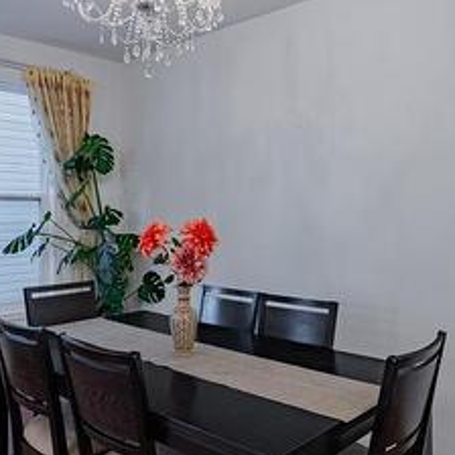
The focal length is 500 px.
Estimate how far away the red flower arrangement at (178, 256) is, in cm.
212.5
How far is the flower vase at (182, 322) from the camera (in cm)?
216.8
